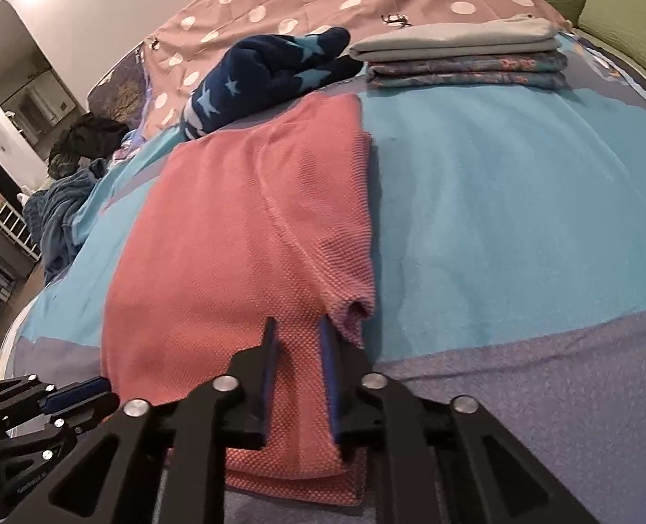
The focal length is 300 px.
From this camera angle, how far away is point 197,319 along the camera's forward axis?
137 millimetres

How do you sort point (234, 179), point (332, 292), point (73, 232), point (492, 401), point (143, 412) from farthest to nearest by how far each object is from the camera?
point (73, 232) → point (234, 179) → point (332, 292) → point (492, 401) → point (143, 412)

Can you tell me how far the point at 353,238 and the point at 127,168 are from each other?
33.72 inches

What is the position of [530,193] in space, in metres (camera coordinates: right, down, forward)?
(0.112, -0.035, 0.129)

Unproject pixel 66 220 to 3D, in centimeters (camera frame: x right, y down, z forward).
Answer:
(-83.8, -12.9, 71.0)

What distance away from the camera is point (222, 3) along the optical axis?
755 millimetres

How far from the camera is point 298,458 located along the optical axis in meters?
0.086

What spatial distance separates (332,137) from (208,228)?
0.092 metres

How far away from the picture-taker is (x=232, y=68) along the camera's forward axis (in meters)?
0.288

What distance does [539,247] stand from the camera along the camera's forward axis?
11.1 cm

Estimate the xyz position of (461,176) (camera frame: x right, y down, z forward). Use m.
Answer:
(0.079, -0.048, 0.153)

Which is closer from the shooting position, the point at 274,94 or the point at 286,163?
the point at 286,163

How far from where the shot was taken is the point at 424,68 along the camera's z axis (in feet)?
0.731

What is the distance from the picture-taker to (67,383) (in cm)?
17.6

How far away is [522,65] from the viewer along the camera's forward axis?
18.6 cm

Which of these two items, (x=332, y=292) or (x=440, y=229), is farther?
(x=440, y=229)

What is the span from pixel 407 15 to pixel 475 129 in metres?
0.680

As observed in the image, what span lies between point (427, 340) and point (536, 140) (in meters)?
0.156

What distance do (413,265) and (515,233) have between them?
54 millimetres

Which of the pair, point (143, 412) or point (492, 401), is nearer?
point (143, 412)

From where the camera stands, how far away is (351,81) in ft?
0.981

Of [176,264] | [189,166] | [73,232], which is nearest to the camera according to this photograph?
[176,264]

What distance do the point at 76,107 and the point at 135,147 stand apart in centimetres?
322.0
